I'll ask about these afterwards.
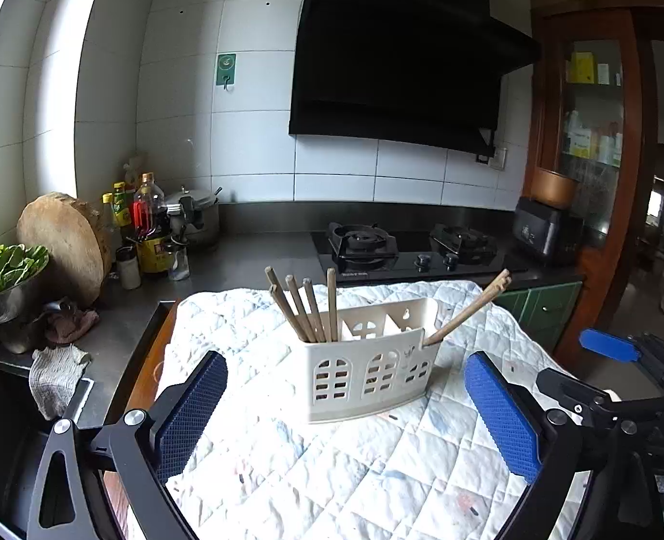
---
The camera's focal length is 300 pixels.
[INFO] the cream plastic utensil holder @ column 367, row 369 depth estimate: 33 cm
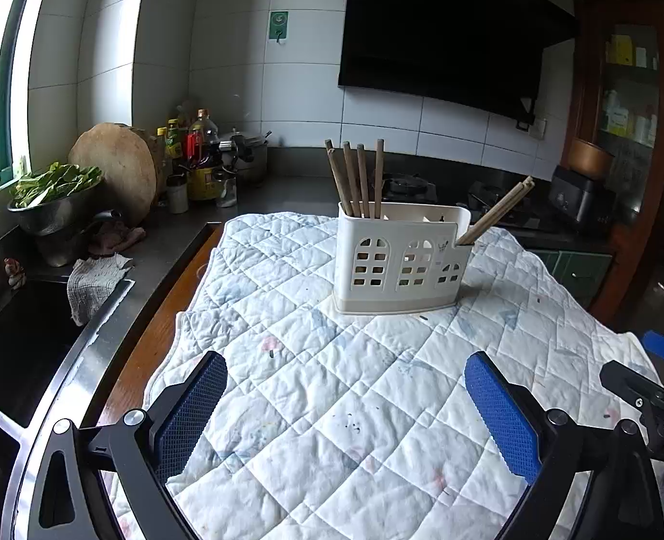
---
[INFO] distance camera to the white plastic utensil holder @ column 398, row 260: 37 cm
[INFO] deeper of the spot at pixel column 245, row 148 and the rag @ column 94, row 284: the spot at pixel column 245, row 148
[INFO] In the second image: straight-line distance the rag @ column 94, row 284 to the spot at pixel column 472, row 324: 67 cm
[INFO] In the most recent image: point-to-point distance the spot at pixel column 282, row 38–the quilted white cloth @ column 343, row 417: 124 cm
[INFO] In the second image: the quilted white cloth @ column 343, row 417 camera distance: 27 cm
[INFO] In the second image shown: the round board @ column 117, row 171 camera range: 58 cm
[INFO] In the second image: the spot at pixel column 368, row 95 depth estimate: 104 cm
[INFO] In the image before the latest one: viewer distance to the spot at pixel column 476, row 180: 124 cm
